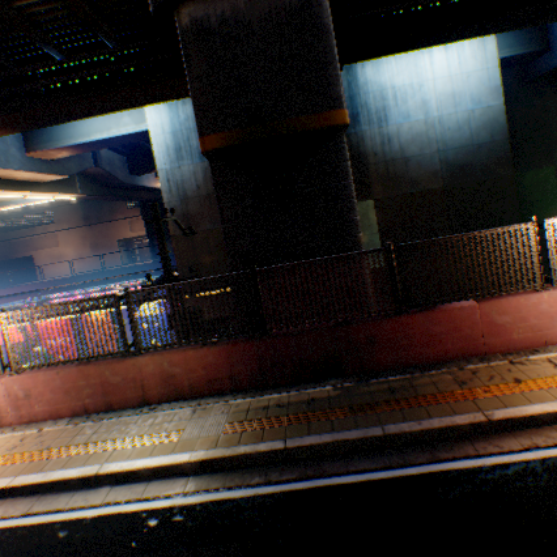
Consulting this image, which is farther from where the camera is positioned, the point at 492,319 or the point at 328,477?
the point at 492,319

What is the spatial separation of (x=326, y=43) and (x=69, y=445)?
352 inches

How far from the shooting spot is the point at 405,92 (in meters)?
17.2

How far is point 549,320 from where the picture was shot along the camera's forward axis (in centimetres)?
742

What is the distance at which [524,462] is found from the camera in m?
5.16

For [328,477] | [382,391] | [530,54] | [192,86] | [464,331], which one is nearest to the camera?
[328,477]

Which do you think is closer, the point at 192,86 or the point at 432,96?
the point at 192,86

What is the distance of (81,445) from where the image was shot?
721 cm

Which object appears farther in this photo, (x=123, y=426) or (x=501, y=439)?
(x=123, y=426)

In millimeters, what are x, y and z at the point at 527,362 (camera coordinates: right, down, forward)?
(4153, 1380, 7117)

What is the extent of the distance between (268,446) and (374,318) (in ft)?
9.58

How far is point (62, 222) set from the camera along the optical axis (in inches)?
2078

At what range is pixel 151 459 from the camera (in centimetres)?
637

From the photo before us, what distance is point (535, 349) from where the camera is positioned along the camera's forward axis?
747cm

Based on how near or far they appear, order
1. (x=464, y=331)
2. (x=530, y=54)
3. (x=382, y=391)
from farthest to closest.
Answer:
(x=530, y=54)
(x=464, y=331)
(x=382, y=391)

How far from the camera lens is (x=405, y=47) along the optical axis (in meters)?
13.4

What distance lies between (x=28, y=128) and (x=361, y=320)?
1440 cm

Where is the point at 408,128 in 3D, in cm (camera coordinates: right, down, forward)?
(559, -646, 1746)

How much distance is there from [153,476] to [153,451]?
1.36 ft

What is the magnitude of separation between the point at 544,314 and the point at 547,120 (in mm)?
16247

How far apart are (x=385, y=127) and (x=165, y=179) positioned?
9.96 meters

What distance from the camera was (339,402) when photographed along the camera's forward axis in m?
7.01

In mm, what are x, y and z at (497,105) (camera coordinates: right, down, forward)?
(9248, -7339, 17052)
